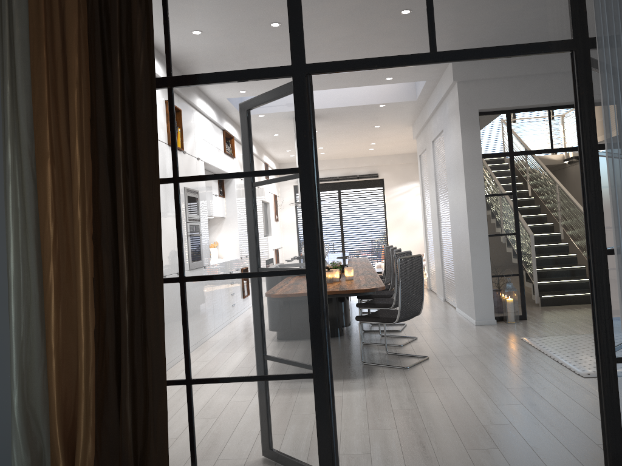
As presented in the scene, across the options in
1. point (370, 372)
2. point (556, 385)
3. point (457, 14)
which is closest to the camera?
point (457, 14)

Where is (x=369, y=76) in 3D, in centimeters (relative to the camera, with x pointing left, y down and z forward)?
(-78, -192, 726)

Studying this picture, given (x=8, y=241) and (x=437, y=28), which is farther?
(x=437, y=28)

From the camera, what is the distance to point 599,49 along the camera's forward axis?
2.39 metres

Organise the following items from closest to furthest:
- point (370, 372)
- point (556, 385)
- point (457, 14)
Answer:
1. point (457, 14)
2. point (556, 385)
3. point (370, 372)

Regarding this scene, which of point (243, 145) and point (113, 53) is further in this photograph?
point (243, 145)

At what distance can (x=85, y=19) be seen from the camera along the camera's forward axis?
255 centimetres

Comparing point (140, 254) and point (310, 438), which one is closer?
point (140, 254)

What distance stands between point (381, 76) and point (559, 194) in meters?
4.12

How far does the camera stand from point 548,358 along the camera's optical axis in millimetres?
4903

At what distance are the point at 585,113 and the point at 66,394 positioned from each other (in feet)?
9.16

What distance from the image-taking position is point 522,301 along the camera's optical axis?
22.5 ft

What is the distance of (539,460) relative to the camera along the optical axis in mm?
2864

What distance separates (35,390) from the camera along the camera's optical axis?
250 cm

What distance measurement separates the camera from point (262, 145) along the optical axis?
275 cm

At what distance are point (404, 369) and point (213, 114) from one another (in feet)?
10.3

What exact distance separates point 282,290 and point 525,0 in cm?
188

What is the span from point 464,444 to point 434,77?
18.2ft

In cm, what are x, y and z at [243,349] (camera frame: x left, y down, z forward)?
(34, 66, 273)

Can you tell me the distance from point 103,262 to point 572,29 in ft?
8.21

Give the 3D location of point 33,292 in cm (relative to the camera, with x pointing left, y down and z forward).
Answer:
(130, 34, 251)

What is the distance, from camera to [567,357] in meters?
4.81

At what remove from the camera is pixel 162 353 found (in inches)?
91.4
